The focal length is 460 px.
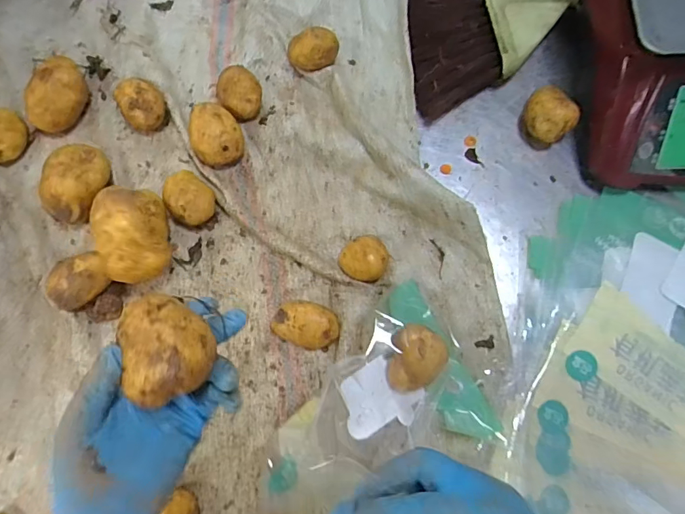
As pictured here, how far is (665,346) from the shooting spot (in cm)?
46.1

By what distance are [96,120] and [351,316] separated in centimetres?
37.5

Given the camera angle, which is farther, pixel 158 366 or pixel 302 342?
pixel 302 342

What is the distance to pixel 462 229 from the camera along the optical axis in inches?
18.86

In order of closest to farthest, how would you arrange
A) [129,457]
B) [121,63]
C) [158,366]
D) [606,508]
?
[158,366] → [129,457] → [606,508] → [121,63]

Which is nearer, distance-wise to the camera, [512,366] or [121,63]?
[512,366]

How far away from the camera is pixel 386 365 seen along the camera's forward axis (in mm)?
471

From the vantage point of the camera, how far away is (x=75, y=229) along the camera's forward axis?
511 mm

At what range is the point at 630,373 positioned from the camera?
18.13 inches

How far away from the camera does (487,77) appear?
52.0 cm

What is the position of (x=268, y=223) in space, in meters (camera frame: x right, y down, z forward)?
(-0.082, -0.037, 0.504)

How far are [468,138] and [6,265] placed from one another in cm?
53.3

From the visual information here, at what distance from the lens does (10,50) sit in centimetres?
53.9

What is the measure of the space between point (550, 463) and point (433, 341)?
0.565 feet

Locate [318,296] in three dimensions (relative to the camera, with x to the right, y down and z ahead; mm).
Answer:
(-26, 42, 492)

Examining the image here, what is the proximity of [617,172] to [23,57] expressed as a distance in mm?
685

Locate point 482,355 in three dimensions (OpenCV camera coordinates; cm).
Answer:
(14.6, 10.2, 47.7)

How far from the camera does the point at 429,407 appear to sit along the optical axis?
18.24 inches

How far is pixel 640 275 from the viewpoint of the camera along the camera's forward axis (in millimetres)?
476

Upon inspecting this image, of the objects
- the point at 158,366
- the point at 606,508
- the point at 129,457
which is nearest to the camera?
the point at 158,366

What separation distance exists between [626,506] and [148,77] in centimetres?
67.6

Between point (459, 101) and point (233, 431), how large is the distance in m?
0.437

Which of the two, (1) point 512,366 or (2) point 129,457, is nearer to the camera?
(2) point 129,457
